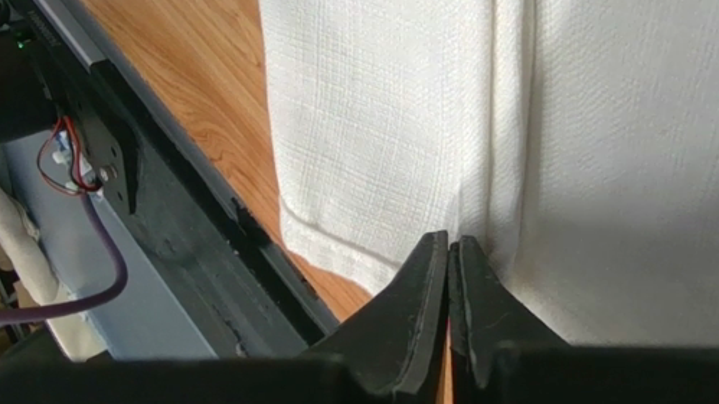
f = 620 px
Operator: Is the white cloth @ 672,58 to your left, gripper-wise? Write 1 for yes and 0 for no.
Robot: 0
